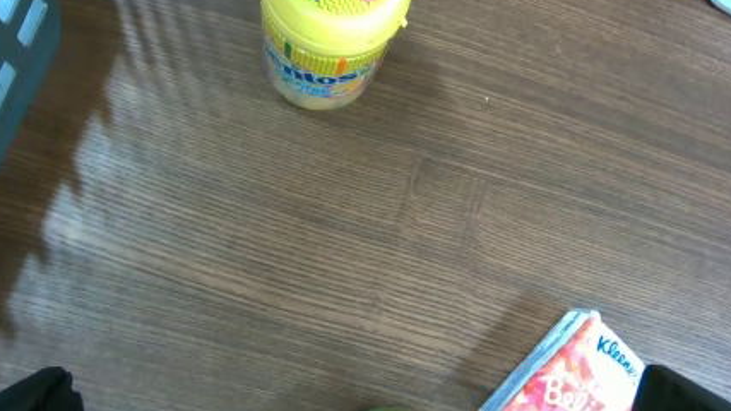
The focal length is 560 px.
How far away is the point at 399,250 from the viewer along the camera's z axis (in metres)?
0.283

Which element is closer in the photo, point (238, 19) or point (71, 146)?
point (71, 146)

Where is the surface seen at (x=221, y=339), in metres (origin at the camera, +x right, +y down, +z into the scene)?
(-0.069, 0.064, 0.263)

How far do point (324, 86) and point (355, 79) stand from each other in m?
0.014

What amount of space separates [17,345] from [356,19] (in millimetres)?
209

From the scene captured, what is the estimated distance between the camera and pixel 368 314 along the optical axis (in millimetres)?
277

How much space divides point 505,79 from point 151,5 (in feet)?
0.627

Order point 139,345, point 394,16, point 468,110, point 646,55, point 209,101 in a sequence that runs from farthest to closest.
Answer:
point 646,55 → point 468,110 → point 209,101 → point 139,345 → point 394,16

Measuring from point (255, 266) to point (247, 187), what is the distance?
0.129ft

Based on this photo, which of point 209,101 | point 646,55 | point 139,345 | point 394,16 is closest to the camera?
point 394,16

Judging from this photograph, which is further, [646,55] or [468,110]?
[646,55]

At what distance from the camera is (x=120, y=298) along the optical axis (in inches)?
10.17

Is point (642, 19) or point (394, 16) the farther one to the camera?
point (642, 19)

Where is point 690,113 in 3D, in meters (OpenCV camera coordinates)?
(0.188, -0.053, 0.322)

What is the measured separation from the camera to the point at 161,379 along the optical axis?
25.7cm

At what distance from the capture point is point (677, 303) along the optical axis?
30.4cm

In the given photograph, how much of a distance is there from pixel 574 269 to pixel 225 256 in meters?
0.182

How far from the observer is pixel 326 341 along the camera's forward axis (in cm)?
27.1

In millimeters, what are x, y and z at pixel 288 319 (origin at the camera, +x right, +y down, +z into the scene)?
(-38, 55, 270)

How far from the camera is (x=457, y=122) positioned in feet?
0.977

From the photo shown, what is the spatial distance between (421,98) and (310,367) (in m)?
0.149

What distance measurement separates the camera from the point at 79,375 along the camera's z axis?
0.251 meters

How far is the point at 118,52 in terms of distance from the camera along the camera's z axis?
274 millimetres
